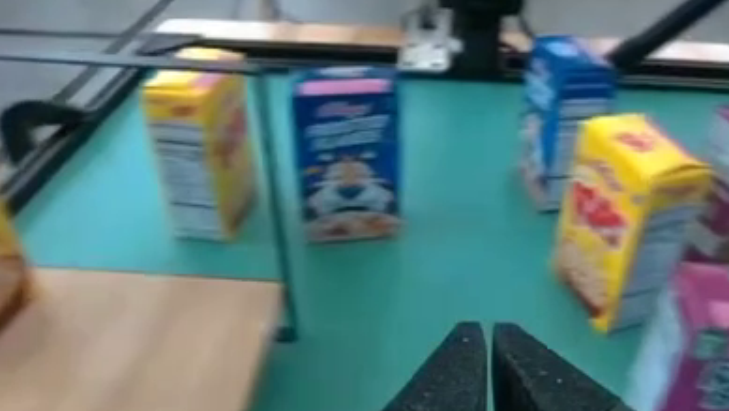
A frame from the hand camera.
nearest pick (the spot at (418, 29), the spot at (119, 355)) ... The spot at (119, 355)
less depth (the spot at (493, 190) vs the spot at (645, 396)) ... The spot at (645, 396)
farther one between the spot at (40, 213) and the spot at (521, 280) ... The spot at (40, 213)
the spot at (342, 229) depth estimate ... 45 centimeters
